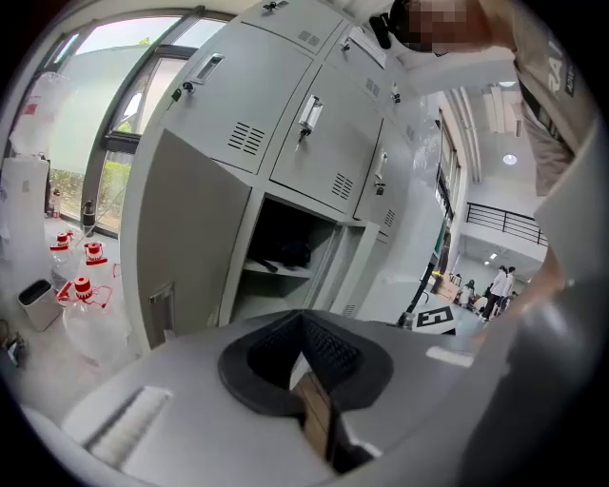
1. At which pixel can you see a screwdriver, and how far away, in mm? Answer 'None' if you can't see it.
None
